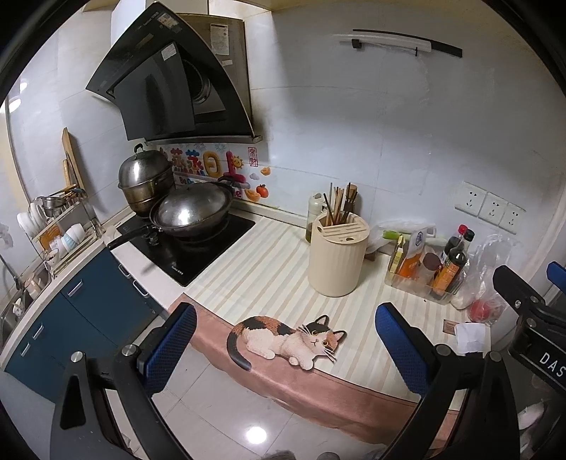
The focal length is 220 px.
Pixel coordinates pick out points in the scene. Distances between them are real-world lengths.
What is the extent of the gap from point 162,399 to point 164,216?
107.4 centimetres

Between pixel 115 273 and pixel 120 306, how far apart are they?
0.764 feet

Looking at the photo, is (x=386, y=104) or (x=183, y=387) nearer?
(x=386, y=104)

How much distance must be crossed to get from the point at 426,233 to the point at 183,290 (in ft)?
2.493

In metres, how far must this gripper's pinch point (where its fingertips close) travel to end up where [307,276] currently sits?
0.495

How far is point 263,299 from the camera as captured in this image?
58.0cm

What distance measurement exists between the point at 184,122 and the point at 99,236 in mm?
838

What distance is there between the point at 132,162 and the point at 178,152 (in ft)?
0.949

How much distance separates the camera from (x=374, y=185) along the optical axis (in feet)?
1.959

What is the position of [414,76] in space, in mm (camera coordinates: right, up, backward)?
(317, 400, -348)

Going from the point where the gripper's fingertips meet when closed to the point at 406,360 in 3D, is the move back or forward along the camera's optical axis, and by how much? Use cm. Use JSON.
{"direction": "back", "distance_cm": 5.7}

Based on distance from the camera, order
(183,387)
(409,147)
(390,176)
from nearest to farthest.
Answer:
(409,147)
(390,176)
(183,387)

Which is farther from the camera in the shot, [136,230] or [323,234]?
[136,230]

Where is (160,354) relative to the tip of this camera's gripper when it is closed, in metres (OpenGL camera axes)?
(-0.051, -0.011, 0.062)

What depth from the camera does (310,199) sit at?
0.673 m

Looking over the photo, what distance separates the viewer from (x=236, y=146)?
0.774 metres

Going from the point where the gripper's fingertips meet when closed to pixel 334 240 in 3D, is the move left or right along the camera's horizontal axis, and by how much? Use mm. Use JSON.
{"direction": "right", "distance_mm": 108}

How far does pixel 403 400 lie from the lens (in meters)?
0.332

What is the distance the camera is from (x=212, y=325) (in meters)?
0.514

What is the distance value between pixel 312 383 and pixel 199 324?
1.062ft

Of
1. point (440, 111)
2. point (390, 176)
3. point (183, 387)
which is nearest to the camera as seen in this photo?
point (440, 111)

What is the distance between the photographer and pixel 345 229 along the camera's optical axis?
0.497 metres

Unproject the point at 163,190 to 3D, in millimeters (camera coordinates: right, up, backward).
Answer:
(-560, 229, -869)

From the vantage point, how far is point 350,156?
58.4 cm

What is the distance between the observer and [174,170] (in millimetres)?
1087

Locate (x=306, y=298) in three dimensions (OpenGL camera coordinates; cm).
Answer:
(5.6, -16.0, -58.1)

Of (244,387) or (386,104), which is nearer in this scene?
(386,104)
